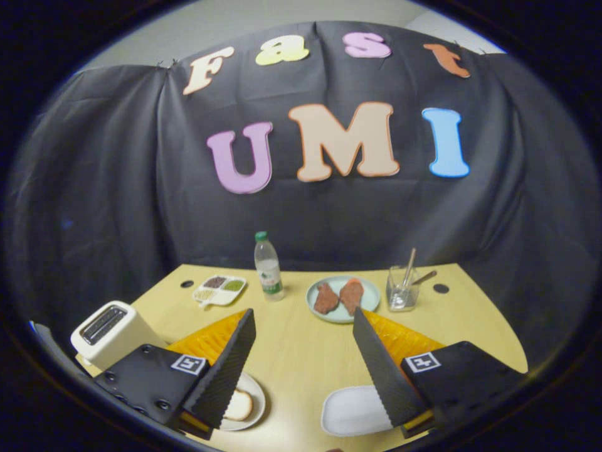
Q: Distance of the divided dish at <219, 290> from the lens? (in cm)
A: 59.9 cm
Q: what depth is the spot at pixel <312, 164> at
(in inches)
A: 26.5 in
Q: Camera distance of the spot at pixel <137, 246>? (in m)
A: 0.700 m
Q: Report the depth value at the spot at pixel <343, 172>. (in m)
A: 0.660 m
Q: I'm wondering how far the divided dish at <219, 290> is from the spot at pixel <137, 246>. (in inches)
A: 19.5 in
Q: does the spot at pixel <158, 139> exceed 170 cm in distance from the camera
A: No
